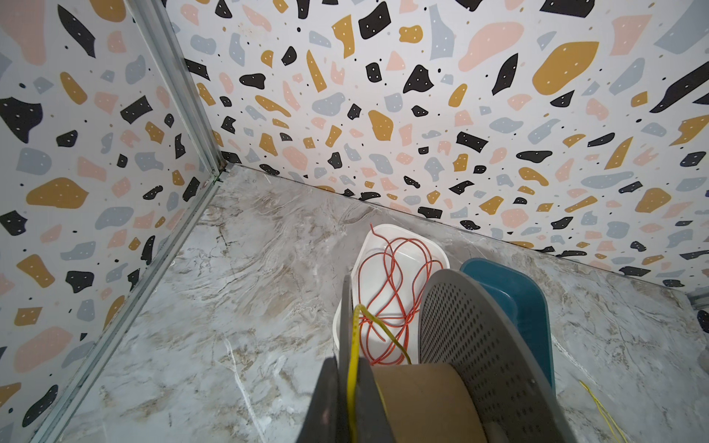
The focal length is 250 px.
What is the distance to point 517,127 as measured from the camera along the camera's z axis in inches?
15.67

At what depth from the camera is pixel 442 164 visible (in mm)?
485

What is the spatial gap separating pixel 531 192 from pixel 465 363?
487mm

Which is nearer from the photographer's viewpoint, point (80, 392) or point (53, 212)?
point (53, 212)

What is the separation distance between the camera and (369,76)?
385 millimetres

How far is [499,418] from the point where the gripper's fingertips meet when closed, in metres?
0.066

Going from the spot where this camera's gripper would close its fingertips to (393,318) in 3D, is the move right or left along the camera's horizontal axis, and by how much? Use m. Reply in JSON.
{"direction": "right", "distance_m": 0.080}

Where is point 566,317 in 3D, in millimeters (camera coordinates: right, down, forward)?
(449, 162, 514)

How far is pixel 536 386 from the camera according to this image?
0.257 feet

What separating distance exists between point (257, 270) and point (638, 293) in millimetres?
844

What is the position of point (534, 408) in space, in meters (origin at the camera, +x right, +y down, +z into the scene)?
(0.059, 0.052, 0.079)

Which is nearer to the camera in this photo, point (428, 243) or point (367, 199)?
point (428, 243)

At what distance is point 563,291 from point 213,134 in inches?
32.82

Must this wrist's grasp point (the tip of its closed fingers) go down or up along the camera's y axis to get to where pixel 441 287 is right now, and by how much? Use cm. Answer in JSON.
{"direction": "up", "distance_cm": 1.9}

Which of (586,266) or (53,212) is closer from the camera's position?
(53,212)

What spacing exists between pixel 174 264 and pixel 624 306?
93.8 cm

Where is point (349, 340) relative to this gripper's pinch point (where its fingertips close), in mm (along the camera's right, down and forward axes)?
(1, -12, 3)

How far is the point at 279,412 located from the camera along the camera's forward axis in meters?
0.376

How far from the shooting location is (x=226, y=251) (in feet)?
1.595

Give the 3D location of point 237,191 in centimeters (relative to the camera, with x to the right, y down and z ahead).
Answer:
(-25.1, -8.7, 55.6)

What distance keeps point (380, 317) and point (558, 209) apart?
1.373 feet

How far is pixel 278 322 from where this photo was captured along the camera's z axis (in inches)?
17.21

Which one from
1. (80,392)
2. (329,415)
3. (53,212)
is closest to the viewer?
(329,415)

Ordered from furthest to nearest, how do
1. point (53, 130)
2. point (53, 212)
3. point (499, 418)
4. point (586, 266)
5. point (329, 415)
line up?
point (586, 266) → point (53, 212) → point (53, 130) → point (499, 418) → point (329, 415)

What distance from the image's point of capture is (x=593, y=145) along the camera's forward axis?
0.394m

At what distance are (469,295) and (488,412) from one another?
4.7 centimetres

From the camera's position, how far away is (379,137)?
46.7cm
